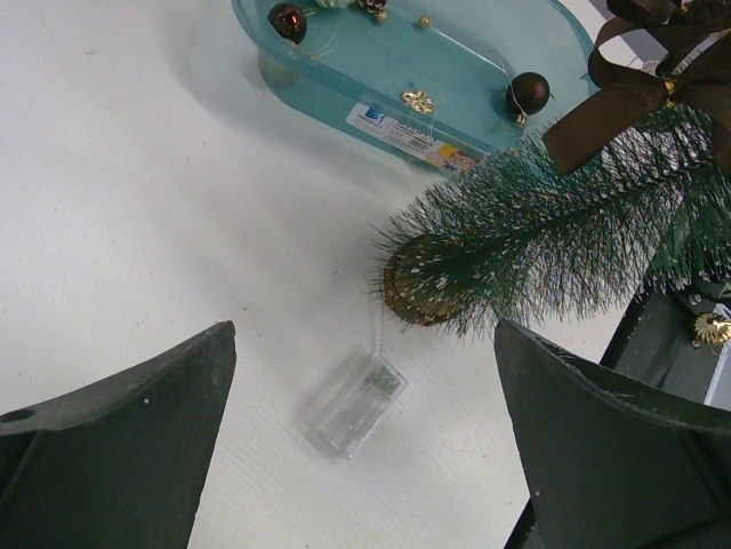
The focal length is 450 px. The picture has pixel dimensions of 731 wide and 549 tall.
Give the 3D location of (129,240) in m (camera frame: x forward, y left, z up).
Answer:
(0.324, 0.175, 0.027)

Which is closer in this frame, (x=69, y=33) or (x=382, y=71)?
(x=69, y=33)

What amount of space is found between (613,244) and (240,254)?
261 millimetres

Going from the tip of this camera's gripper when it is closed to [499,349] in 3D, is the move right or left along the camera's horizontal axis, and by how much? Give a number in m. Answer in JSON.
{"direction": "right", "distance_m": 0.044}

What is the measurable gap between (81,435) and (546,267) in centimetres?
25.8

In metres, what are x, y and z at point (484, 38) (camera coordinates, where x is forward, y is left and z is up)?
(0.529, -0.138, 0.286)

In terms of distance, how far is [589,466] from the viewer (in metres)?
0.087

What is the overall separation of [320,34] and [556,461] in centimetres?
46.2

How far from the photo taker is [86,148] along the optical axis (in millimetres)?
332

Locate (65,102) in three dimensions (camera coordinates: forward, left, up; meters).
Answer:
(0.337, 0.232, 0.134)

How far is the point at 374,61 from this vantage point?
0.469 metres

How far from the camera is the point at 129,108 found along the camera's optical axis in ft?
1.163

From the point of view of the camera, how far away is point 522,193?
0.266 meters

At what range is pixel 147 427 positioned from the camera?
0.298 ft

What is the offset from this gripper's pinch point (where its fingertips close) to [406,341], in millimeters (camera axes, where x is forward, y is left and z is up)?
(235, -33, -37)

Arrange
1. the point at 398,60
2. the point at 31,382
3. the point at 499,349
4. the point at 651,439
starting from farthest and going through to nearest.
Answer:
the point at 398,60
the point at 31,382
the point at 499,349
the point at 651,439

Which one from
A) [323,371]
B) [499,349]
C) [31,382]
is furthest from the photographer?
[323,371]

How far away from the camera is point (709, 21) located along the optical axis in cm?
16.9

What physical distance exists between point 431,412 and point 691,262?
0.719 feet

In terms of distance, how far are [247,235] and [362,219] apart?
10.4 cm

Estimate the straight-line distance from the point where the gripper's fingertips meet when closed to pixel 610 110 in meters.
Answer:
0.132

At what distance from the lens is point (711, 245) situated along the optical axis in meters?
0.224

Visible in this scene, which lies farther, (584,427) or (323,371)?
(323,371)

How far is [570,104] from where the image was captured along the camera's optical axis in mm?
488

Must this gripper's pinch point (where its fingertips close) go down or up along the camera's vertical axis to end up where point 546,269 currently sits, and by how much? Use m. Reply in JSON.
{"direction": "up", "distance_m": 0.023}

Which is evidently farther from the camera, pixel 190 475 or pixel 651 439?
pixel 190 475

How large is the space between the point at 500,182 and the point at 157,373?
0.231 metres
